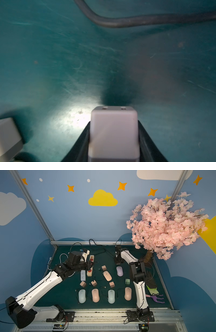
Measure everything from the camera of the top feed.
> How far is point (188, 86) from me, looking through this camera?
The depth is 0.104 m.
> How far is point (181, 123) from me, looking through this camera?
The depth is 0.114 m.
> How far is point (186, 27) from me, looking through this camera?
The depth is 0.091 m.
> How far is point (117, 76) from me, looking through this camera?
The depth is 0.108 m.
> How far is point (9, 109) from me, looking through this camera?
The depth is 0.129 m.
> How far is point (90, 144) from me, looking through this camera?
The depth is 0.071 m.
